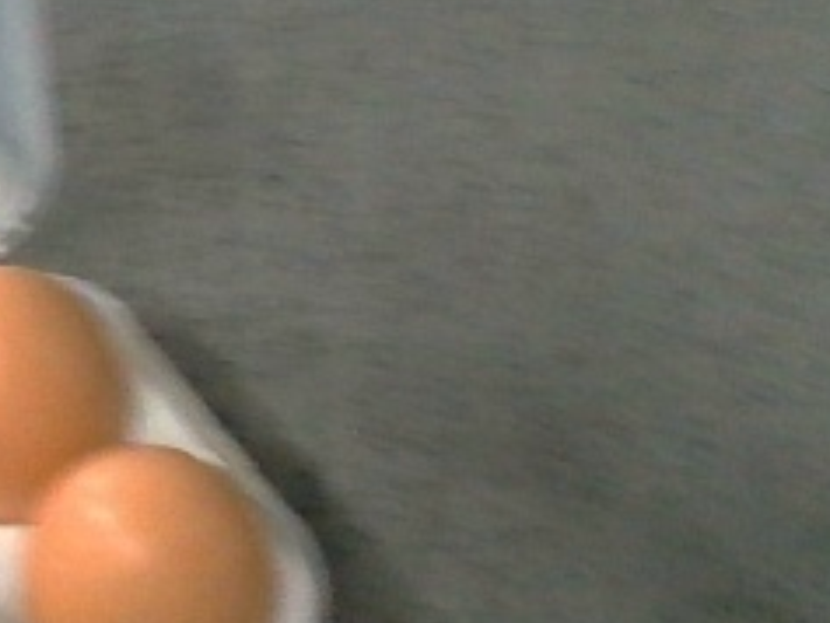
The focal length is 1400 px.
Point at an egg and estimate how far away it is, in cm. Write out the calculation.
Location: (141, 551)
Endpoints: (26, 584), (271, 584)
Apparent span = 271 - 26 = 245 px
Actual span ~ 3.8 cm
Distance from the camera = focal length * actual span / apparent span = 1400 * 3.8 / 245 = 21.7 cm
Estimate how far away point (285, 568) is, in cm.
22.9
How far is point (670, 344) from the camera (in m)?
0.31
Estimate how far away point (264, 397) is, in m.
0.30
